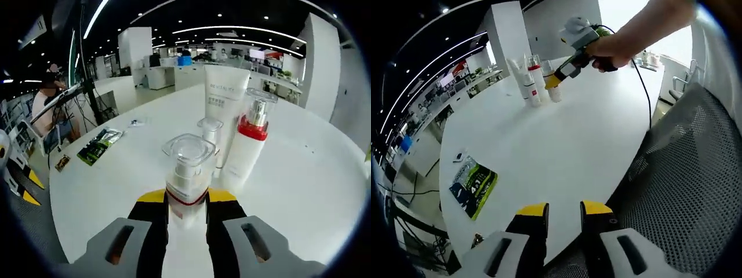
Which one is more in the foreground, point column 197, row 203 or the tube at column 223, row 110? Answer in a sentence. Of point column 197, row 203 and the tube at column 223, row 110, the lower depth value goes to point column 197, row 203.
Say the depth of point column 258, row 136. Answer in a sentence. Measured from the camera, point column 258, row 136 is 12 cm away.
Estimate depth: point column 225, row 36. Answer in a sentence. Point column 225, row 36 sits 398 cm from the camera.
Could you figure out which of point column 188, row 182 and point column 227, row 234 is farther away? Answer in a sentence. Measured from the camera, the farther of point column 188, row 182 and point column 227, row 234 is point column 188, row 182.
the depth at point column 197, row 120? Answer in a sentence. Along the camera's viewing axis, point column 197, row 120 is 40 cm out.
